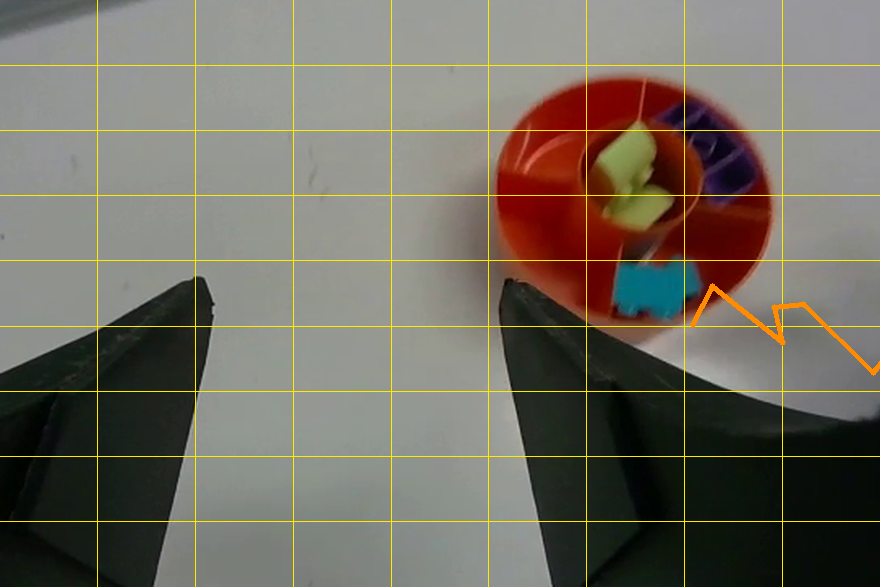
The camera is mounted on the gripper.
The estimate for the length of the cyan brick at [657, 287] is 4 centimetres.
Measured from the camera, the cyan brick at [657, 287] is 31 centimetres away.
